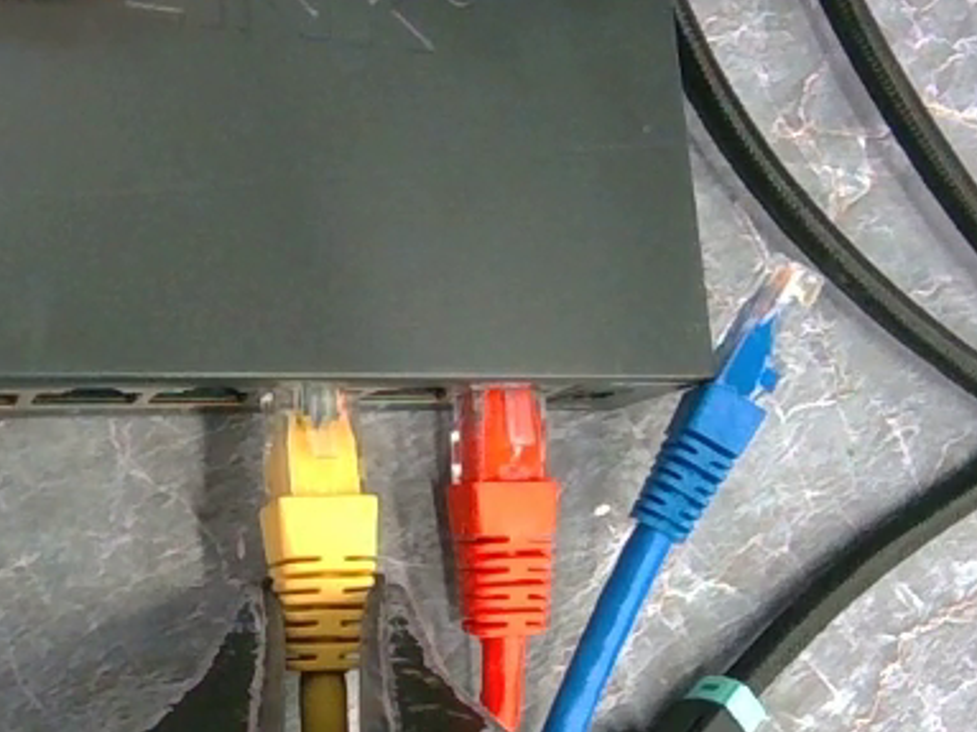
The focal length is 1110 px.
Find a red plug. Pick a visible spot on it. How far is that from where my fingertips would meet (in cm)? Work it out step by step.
Where the fingertips would meet: pixel (329, 613), depth ~ 14.9 cm
Red plug: pixel (503, 496), depth ~ 15.1 cm
Ahead = object depth - fingertip depth = 15.1 - 14.9 = 0.2 cm
Right of the fingertips ~ 2.4 cm
Down from the fingertips ~ -1.6 cm
Total distance = sqrt(ahead**2 + right**2 + down**2) = sqrt(0.2**2 + 2.4**2 + (-1.6)**2) = 2.9 cm
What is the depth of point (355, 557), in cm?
13.7
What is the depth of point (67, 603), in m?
0.14
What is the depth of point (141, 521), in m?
0.15
